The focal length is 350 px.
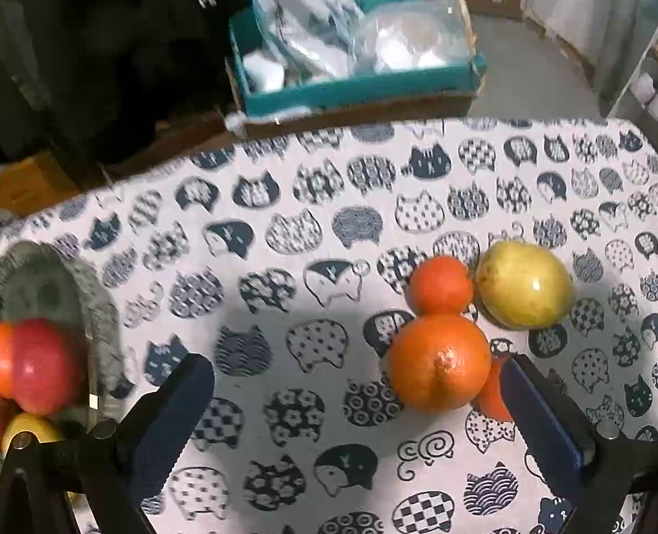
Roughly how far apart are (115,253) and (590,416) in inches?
16.07

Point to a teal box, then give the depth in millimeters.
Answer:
[358, 93], 397 millimeters

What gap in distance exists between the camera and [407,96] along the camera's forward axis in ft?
1.37

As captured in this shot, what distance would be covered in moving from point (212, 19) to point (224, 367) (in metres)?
0.48

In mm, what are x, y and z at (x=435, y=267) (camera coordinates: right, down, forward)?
(70, 0, 219)

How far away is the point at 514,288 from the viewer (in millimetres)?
199

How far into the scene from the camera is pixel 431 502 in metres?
0.18

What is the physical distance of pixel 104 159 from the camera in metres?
0.68

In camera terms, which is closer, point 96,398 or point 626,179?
point 96,398

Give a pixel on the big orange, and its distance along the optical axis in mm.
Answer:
(439, 362), 178 mm

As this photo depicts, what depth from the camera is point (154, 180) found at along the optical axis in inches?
10.61

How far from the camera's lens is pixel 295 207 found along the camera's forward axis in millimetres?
273

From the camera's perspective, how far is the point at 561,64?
3.496 ft

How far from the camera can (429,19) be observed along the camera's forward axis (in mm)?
378

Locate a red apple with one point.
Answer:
(44, 365)

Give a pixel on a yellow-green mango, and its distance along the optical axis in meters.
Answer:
(524, 291), 0.197 meters

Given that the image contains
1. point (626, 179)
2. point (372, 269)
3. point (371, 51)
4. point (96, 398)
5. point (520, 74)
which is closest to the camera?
point (96, 398)

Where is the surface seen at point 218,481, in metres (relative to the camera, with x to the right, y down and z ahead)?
(-0.069, 0.129, 0.173)

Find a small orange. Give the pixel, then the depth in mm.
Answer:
(439,285), 215 mm

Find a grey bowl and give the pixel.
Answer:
(101, 321)

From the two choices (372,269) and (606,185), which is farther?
(606,185)

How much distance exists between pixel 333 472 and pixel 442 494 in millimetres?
74

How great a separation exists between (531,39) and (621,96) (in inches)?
25.43
